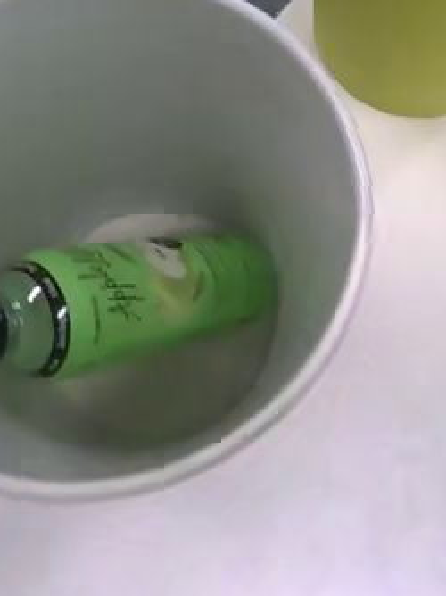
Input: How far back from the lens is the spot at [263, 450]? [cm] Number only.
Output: 45.8
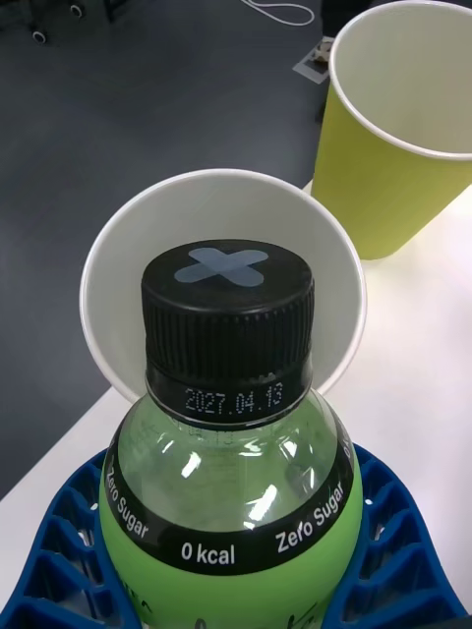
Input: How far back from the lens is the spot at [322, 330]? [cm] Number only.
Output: 34.4
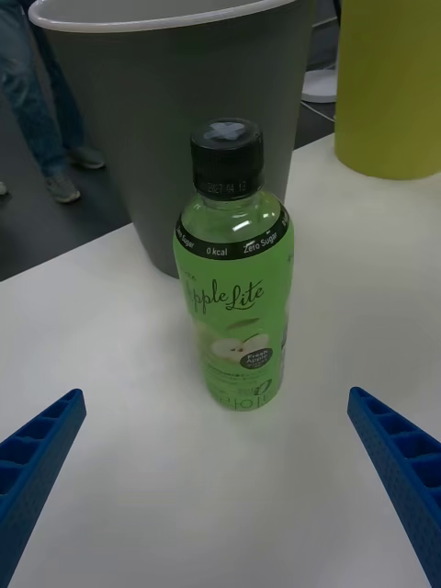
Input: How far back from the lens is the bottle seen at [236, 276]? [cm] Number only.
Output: 16.7
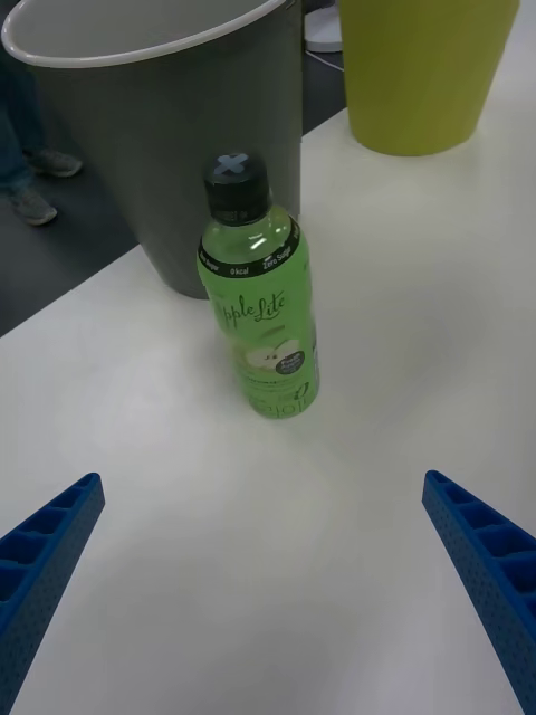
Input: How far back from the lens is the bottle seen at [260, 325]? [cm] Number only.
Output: 25.1
